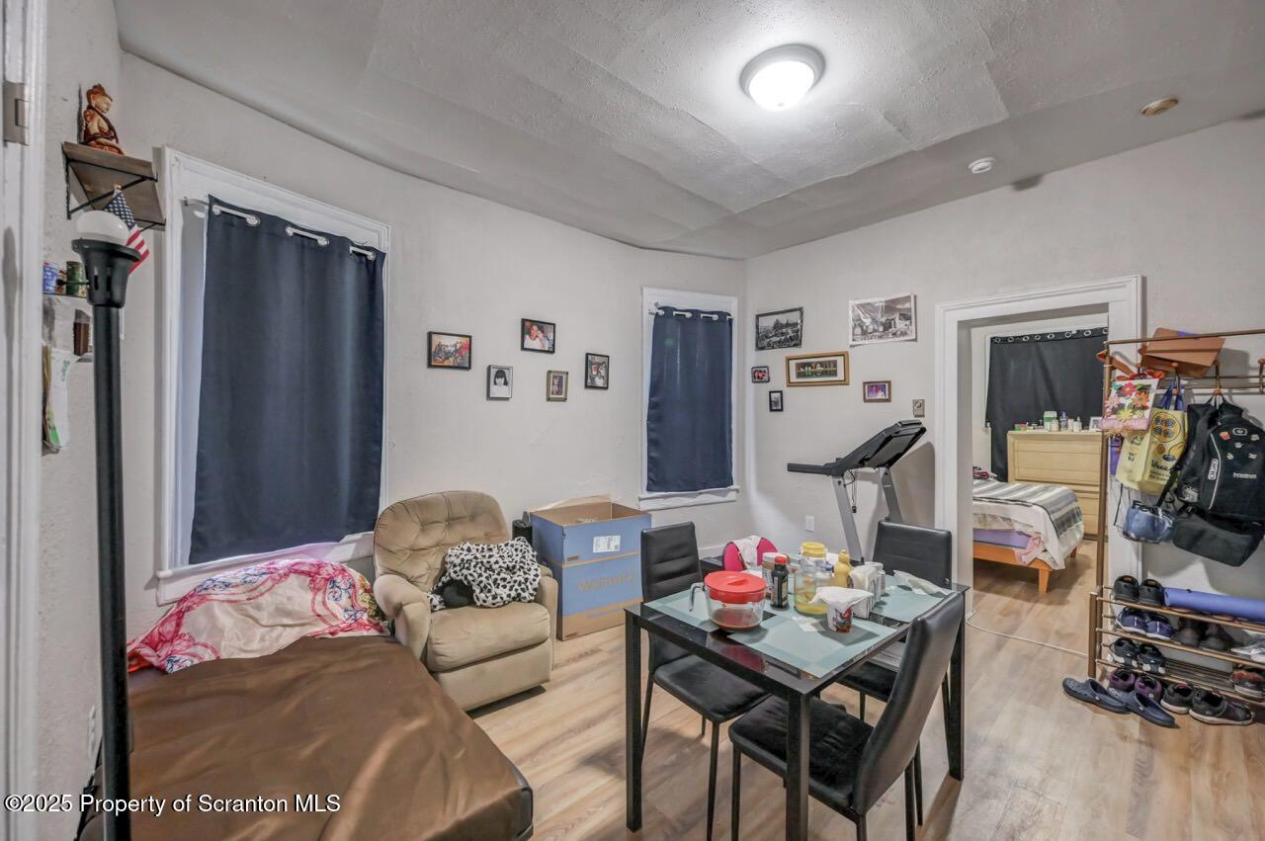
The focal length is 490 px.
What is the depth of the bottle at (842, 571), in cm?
180.0
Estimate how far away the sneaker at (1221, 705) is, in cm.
231.5
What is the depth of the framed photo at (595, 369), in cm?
390.1
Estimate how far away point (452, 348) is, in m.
3.10
